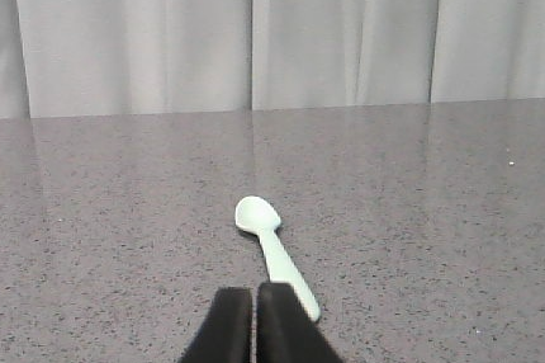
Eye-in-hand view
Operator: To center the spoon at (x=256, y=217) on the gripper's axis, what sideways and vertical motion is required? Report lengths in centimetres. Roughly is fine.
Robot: Shift 1 cm to the right and 13 cm down.
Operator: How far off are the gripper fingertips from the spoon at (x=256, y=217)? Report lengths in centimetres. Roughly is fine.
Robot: Distance is 33 cm.
